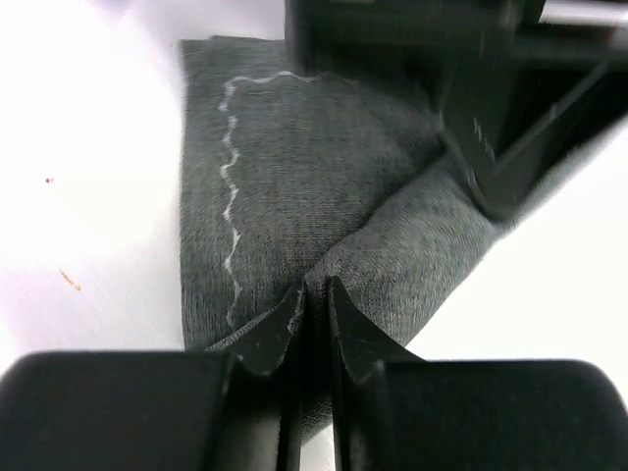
The lateral shift required before the jaws line up with the napkin seen at (294, 196) is 0.7 cm to the left.
In the gripper's forward direction, the gap from the tips to the napkin seen at (294, 196) measures 4.1 cm.
